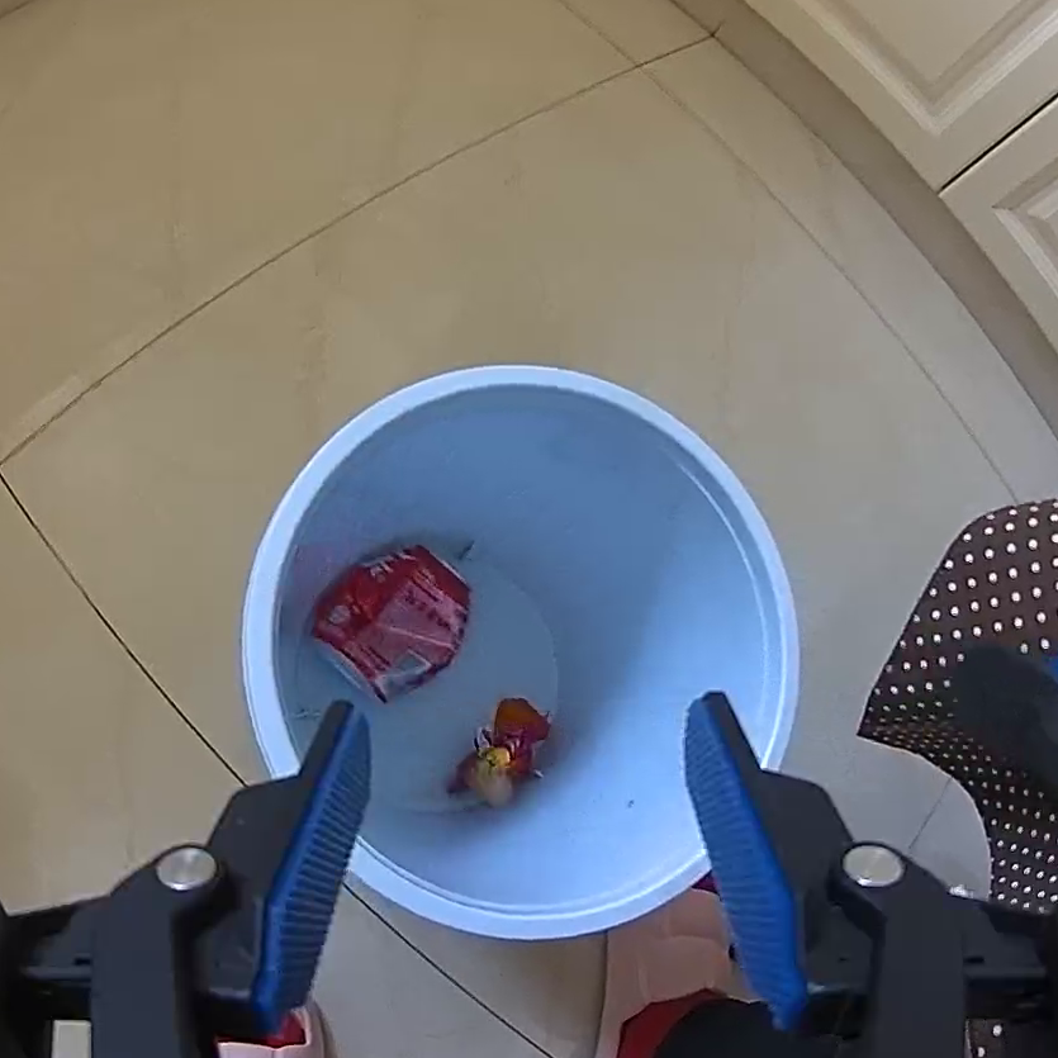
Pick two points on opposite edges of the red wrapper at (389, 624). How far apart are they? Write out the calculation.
True size ≈ 9.9 cm
Opposite edges: (342, 667), (453, 567)
Size in pixels = √((453 − 342)² + (667 − 567)²) = 149 px
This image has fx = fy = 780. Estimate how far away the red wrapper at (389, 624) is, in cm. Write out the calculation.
Distance from the camera = focal length × true size ÷ size in pixels = 780 × 9.9 ÷ 149 = 51.8 cm
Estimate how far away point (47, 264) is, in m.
0.535
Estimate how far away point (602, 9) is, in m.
0.822
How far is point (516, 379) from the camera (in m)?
0.338
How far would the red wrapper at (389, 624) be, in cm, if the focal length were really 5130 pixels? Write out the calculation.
Distance from the camera = focal length × true size ÷ size in pixels = 5130 × 9.9 ÷ 149 = 340.9 cm
